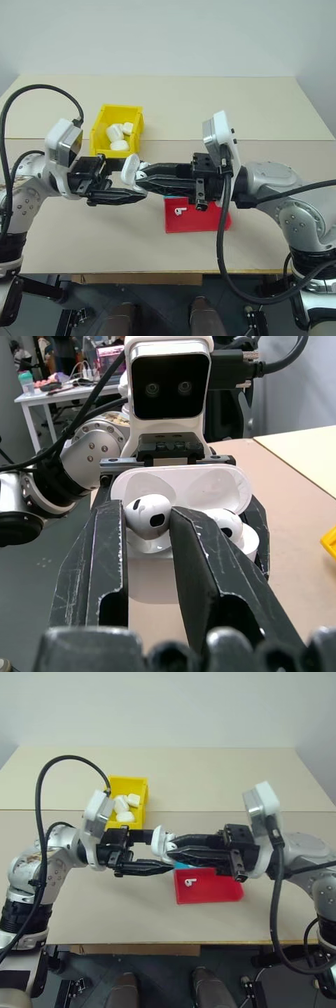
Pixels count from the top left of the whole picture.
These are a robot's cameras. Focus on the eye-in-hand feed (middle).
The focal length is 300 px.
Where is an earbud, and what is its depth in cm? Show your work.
Location: (148, 517)
Edge pixels: (146, 495), (152, 539)
Size in pixels = sqrt((152 - 146)^2 + (539 - 495)^2) = 44 px
Real size ≈ 1.5 cm
Distance from the camera = focal length * real size / size in pixels = 300 * 1.5 / 44 = 10.2 cm
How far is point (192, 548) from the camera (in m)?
0.074
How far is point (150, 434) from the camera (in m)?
0.179
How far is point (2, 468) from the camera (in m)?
0.301
